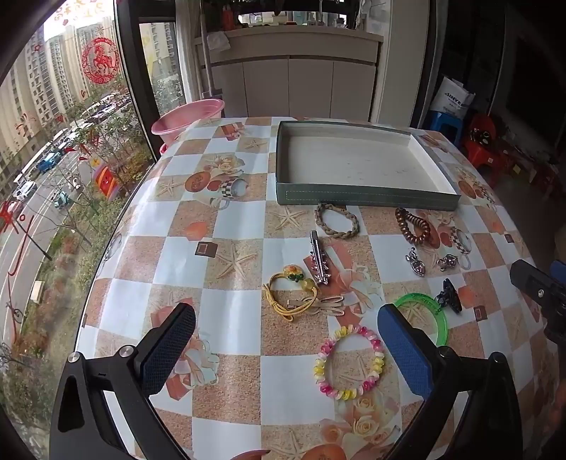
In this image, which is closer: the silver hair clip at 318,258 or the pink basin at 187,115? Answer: silver hair clip
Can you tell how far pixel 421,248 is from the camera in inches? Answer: 9.6
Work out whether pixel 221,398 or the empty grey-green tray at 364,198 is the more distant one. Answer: empty grey-green tray at 364,198
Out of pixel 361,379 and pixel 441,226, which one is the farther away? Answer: pixel 441,226
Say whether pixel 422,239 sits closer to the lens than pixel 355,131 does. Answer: yes
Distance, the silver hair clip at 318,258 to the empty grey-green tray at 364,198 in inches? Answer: 4.4
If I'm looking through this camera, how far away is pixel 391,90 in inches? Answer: 40.1
